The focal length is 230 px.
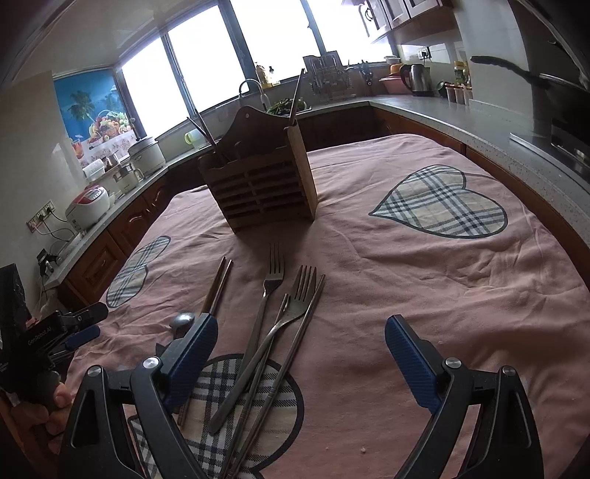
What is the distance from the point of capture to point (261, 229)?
1.155 feet

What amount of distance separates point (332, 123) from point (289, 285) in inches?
49.41

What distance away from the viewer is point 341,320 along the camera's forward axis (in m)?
0.193

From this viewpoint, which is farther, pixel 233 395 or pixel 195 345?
pixel 233 395

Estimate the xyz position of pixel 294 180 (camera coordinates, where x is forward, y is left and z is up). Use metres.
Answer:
(0.295, 0.008, 0.098)

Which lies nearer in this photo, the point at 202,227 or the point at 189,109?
the point at 202,227

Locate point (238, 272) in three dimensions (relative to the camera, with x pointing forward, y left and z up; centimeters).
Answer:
(28.7, 8.0, -2.6)

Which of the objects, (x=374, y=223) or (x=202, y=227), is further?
(x=202, y=227)

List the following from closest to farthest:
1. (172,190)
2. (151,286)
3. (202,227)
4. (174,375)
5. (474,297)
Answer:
(174,375) → (474,297) → (151,286) → (202,227) → (172,190)

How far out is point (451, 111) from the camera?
53.7 cm

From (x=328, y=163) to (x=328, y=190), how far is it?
0.148 metres

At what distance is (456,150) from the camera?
1.393 feet

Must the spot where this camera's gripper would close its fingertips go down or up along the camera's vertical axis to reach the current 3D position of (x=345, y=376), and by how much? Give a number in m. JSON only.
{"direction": "down", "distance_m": 0.058}

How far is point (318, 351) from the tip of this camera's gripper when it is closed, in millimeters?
67

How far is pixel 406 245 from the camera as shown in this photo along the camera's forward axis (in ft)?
0.774

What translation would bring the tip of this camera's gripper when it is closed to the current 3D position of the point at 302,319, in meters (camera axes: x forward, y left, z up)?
(0.073, -0.002, -0.024)

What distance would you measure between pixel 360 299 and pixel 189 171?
1.591 m

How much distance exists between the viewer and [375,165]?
0.419m

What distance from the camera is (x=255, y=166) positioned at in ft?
0.945

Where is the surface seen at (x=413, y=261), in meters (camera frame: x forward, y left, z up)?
(0.216, -0.118, -0.009)

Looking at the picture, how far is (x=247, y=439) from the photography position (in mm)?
127

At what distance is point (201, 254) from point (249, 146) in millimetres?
187

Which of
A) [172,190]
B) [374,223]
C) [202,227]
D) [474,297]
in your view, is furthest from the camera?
[172,190]

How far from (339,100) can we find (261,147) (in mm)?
1456

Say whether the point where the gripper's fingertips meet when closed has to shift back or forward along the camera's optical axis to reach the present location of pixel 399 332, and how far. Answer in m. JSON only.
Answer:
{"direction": "back", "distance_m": 0.038}

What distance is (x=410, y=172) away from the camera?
1.178 ft

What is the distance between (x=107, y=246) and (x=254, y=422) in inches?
47.33
